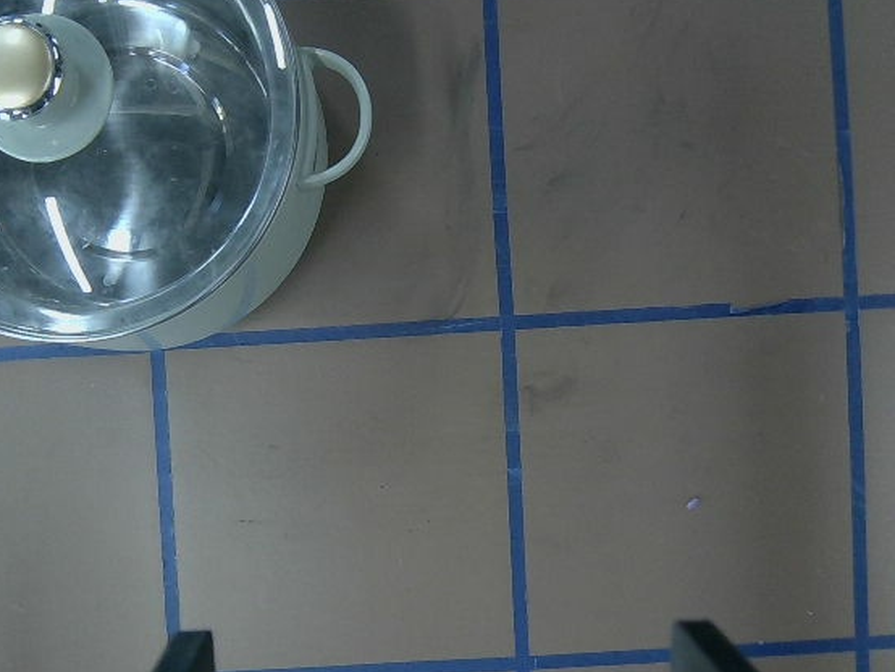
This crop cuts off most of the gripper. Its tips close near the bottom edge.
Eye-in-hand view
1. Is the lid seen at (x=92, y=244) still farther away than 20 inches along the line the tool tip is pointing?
no
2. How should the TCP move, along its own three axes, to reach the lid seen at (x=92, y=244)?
You'd move 18.8 centimetres to the left, 10.4 centimetres up and 30.5 centimetres forward.
